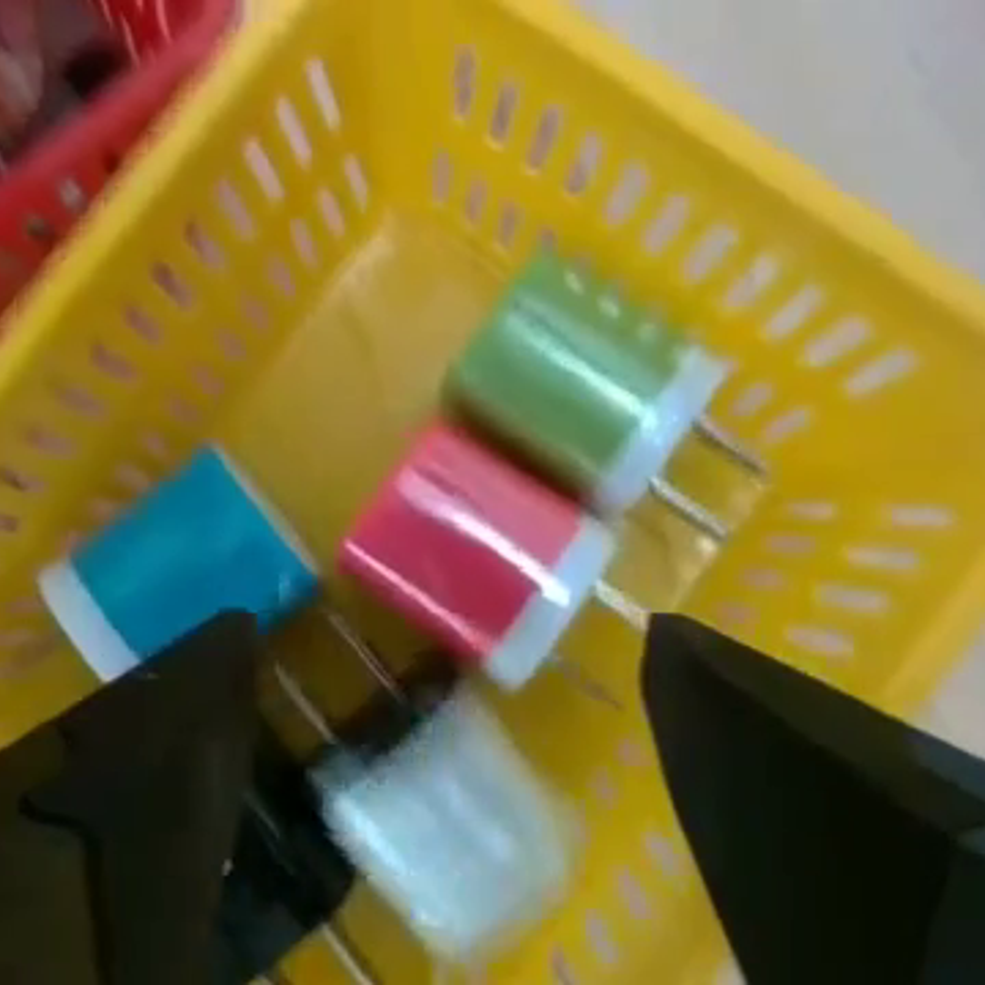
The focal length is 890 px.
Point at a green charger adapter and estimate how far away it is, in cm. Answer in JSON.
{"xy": [570, 370], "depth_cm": 13.1}
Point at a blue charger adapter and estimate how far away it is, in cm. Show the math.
Pixel: (176, 559)
Opposite edges: (81, 659), (270, 509)
Size in pixels = √((270 − 81)² + (659 − 509)²) = 241 px
True size ≈ 3.3 cm
Depth = focal length × true size / size in pixels = 890 × 3.3 / 241 = 12.2 cm
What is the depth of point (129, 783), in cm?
6.5
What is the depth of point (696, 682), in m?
0.090
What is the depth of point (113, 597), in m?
0.121
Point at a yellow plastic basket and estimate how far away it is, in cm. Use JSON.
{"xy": [805, 326], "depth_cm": 12.1}
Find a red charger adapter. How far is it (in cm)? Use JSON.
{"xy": [466, 534], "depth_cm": 12.9}
